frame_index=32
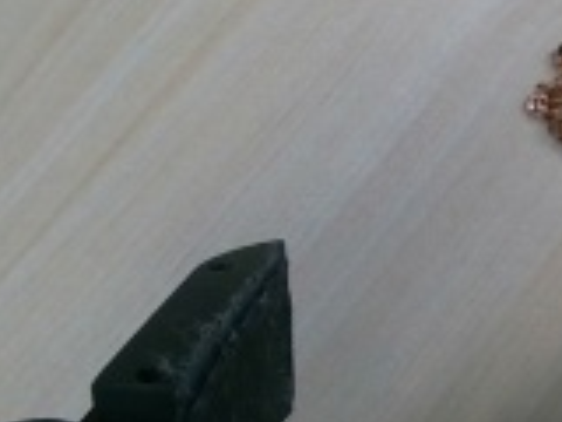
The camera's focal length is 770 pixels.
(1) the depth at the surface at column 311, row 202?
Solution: 6.1 inches.
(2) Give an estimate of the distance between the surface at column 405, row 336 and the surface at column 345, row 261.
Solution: 0.7 inches.
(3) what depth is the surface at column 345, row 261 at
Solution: 5.9 inches.
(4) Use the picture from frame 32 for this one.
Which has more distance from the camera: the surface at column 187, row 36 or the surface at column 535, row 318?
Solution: The surface at column 187, row 36.
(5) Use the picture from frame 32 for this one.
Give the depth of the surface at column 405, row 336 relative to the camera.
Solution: 5.6 inches.
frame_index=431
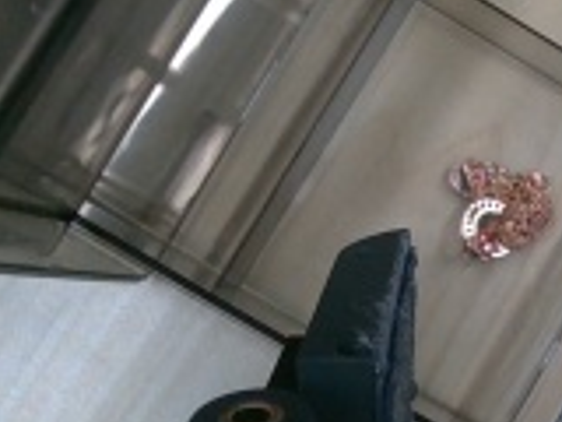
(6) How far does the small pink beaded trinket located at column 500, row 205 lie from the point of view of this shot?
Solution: 6.1 inches.
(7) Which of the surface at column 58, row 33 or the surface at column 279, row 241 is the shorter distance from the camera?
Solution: The surface at column 58, row 33.
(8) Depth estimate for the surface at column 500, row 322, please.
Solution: 6.1 inches.
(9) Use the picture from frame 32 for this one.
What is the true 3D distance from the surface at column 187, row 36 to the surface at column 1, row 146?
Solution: 1.7 inches.
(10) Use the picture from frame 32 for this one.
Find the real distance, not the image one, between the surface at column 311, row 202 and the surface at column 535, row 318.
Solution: 2.0 inches.
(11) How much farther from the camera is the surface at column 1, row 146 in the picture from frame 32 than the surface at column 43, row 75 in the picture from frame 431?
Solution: 2.8 inches.
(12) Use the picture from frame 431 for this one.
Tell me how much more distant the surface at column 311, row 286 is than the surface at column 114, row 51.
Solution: 1.6 inches.
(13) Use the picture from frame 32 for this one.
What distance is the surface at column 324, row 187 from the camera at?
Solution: 6.1 inches.
